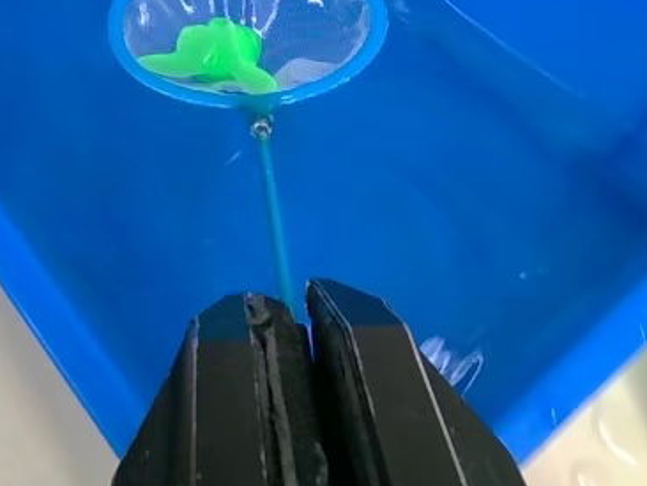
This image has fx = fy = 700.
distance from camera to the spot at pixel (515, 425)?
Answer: I'd estimate 14.4 cm.
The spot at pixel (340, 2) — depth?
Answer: Roughly 19.1 cm from the viewpoint.
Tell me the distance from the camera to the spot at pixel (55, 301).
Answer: 14.2 cm from the camera.
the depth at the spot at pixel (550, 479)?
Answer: The camera is 21.3 cm from the spot at pixel (550, 479).
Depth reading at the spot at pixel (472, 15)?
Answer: Looks like 24.6 cm.
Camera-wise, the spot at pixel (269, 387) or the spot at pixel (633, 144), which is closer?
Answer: It's the spot at pixel (269, 387).
